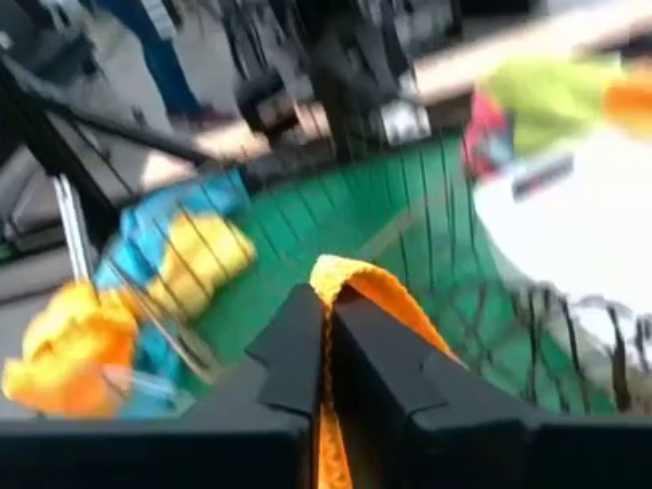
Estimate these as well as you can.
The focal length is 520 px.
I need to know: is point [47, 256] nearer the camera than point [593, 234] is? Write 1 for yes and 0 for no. 0
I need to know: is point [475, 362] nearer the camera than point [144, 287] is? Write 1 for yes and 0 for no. 1
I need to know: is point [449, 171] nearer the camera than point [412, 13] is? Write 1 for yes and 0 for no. 0
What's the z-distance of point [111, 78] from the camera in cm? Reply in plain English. The depth of point [111, 78] is 343.8cm.
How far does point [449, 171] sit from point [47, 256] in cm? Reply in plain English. The distance from point [47, 256] to point [449, 171] is 58.7cm.
